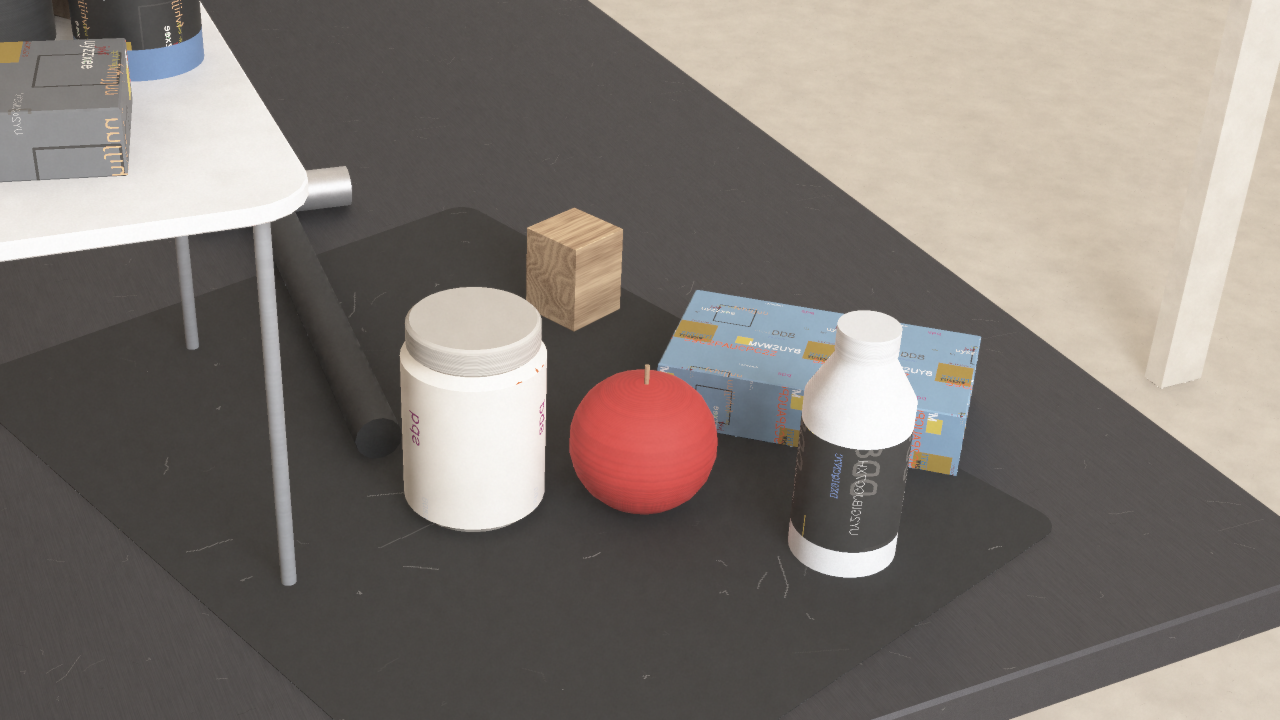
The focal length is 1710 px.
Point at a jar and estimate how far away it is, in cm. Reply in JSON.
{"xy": [473, 408], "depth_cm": 80.4}
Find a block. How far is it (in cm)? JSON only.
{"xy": [574, 268], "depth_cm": 100.3}
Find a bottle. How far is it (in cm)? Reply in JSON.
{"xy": [853, 451], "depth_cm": 79.3}
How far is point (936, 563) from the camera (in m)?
0.84
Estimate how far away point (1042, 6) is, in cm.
364.0
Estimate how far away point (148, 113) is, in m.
0.75
